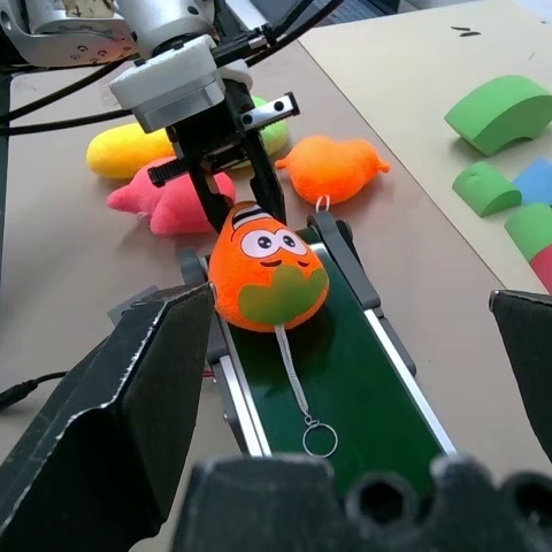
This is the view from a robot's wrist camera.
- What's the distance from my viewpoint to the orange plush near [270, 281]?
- roughly 21.8 centimeters
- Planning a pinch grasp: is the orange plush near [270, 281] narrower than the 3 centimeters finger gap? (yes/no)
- no
